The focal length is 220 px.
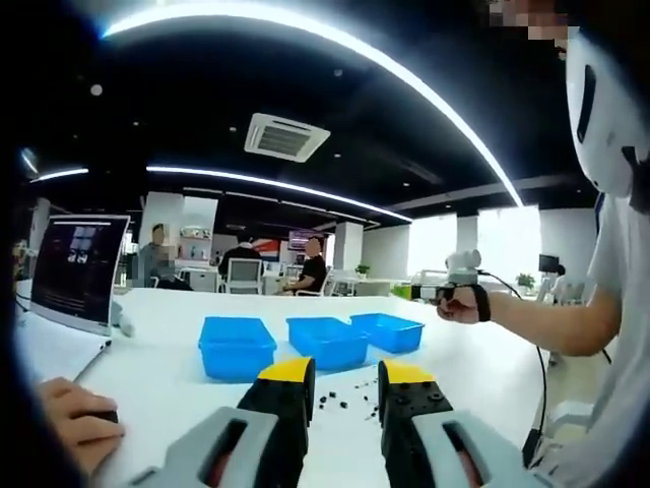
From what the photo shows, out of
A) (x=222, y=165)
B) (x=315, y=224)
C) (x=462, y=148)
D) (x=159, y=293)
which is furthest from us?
(x=315, y=224)

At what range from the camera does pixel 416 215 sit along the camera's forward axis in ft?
15.96

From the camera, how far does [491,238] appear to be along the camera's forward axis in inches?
146.35

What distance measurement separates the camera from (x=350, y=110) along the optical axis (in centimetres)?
196.5

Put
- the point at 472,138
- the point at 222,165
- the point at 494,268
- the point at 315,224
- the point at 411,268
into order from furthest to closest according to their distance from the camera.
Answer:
the point at 315,224, the point at 411,268, the point at 494,268, the point at 222,165, the point at 472,138

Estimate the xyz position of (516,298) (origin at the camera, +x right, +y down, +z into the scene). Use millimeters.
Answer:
(323, 65, 292)

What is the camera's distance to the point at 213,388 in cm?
21.3

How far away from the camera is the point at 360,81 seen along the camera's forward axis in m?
1.52

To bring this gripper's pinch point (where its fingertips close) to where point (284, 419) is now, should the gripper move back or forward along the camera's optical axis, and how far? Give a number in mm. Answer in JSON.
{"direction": "back", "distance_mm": 65}

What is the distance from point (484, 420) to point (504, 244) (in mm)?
4635

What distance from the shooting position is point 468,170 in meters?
2.87

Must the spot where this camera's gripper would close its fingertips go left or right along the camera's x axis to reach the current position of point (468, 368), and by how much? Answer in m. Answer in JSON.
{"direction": "right", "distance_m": 0.248}

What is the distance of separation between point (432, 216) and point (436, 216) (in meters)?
0.10

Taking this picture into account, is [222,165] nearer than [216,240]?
Yes

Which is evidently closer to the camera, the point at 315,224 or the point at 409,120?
the point at 409,120

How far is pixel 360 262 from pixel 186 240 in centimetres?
391.7

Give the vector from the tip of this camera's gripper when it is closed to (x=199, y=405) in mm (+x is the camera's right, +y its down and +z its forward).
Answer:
(-162, 115, 44)

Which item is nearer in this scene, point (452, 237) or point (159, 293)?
point (159, 293)

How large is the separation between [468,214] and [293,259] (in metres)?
3.91

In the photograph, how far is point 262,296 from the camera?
1055mm

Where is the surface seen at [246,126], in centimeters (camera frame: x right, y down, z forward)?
(-120.4, -174.4, 214.0)

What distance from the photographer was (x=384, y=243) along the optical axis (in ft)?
17.25

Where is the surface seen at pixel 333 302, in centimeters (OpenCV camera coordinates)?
(-3.5, 20.2, 108.9)

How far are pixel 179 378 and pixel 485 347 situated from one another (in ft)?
2.10

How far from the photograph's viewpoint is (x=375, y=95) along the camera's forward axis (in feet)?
5.57

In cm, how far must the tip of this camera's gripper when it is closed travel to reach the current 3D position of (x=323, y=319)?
38.7

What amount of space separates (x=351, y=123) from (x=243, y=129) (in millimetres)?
1412
